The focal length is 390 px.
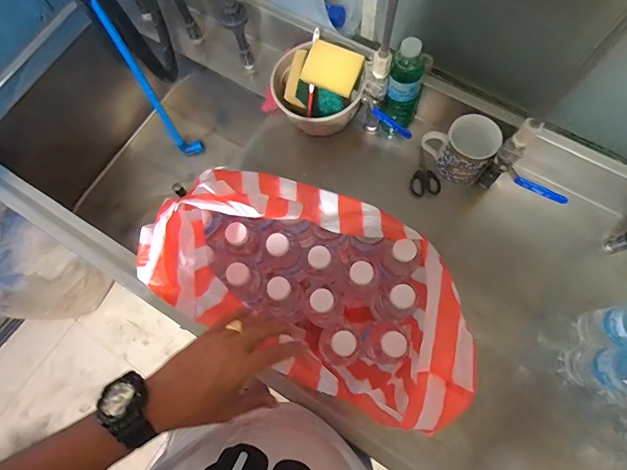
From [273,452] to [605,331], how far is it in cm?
49.9

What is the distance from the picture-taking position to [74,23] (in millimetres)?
904

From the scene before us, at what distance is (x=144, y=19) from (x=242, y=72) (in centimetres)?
25.1

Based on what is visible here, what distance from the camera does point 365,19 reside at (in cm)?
77.7

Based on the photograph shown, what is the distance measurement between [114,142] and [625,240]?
1242 mm

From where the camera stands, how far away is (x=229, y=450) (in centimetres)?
39.4

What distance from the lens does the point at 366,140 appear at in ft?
2.636

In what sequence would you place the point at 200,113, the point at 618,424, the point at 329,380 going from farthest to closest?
the point at 200,113 → the point at 618,424 → the point at 329,380

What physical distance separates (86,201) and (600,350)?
49.26 inches

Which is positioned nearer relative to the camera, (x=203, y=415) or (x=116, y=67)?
(x=203, y=415)

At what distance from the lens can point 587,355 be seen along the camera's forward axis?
58.4cm

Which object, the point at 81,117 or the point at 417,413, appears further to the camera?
the point at 81,117

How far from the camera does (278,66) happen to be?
73.1 cm

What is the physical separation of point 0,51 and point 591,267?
1520mm

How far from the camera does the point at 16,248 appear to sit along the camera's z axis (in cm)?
106.1

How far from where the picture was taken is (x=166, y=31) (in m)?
0.886

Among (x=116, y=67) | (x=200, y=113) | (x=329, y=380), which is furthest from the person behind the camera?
(x=200, y=113)

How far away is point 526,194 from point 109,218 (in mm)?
1123

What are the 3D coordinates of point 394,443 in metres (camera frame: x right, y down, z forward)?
(0.134, 0.345, 0.646)

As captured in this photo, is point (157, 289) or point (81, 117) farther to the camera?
point (81, 117)

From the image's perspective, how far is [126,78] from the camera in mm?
1060

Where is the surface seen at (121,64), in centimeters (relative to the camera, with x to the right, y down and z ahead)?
(-50.6, -44.9, 103.0)

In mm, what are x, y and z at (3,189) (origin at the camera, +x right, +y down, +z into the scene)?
(-806, -117, 1014)
